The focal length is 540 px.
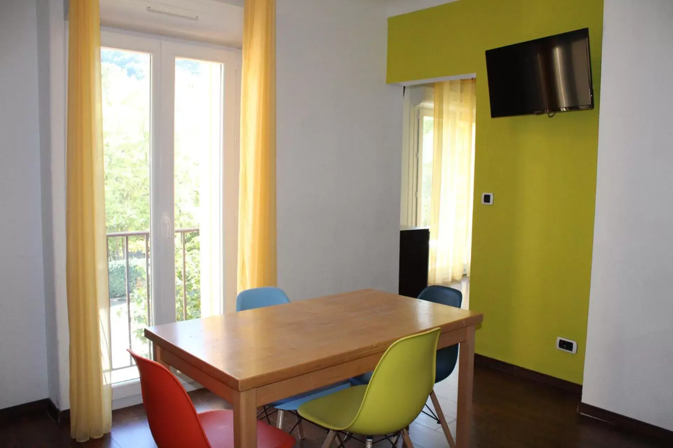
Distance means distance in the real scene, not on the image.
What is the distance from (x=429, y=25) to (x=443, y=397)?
9.96 feet

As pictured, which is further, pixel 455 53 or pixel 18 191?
pixel 455 53

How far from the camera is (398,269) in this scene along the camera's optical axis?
533 centimetres

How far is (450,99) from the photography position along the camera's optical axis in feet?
23.3

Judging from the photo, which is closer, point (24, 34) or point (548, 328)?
point (24, 34)

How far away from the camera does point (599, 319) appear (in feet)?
11.2

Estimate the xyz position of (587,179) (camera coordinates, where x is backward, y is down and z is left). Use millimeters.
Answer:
(-3758, -311, -1737)

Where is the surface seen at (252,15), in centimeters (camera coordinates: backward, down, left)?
(-380, -146, 59)

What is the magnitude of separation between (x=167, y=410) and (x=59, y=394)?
5.79ft

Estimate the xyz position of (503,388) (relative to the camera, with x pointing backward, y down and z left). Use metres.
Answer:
(-3.92, 1.19, -1.21)

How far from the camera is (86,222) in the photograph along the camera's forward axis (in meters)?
3.09

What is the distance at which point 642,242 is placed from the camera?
3232 mm

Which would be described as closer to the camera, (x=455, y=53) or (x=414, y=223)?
(x=455, y=53)

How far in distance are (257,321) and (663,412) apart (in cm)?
245

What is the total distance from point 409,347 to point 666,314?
1950mm

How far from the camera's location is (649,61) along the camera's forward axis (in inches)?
124

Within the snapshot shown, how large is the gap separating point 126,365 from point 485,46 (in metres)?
3.55

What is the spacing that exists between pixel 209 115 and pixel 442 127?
3881 mm

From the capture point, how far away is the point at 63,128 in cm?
316

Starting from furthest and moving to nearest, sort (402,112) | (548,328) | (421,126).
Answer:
(421,126) → (402,112) → (548,328)

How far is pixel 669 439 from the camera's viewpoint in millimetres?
3139

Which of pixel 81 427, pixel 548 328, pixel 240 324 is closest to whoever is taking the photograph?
pixel 240 324

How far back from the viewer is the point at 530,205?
4082 mm
